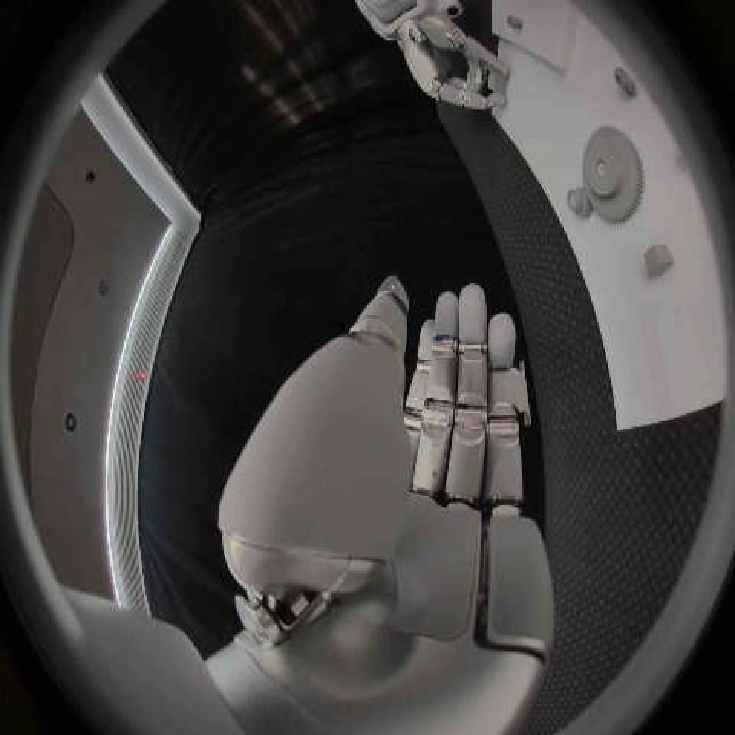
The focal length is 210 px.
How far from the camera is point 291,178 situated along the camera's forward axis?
101.4 cm

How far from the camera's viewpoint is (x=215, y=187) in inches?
42.02

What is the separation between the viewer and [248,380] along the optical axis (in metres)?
0.67

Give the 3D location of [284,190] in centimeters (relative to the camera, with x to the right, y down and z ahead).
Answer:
(-50.9, -83.3, 99.5)

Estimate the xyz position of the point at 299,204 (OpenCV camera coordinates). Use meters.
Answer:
(-0.366, -0.672, 0.911)

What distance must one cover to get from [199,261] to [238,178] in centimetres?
56.4

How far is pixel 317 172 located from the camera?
0.95 metres

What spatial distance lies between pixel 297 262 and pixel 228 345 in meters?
0.40

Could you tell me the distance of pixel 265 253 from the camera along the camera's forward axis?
2.836 ft

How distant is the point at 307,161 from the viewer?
40.30 inches

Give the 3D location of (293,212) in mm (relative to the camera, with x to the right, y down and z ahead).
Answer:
(-394, -634, 906)

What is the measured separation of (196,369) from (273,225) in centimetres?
68.1

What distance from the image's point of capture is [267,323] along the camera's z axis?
0.73 meters

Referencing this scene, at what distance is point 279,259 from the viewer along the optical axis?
32.35 inches

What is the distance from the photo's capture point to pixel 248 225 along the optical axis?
3.222 feet
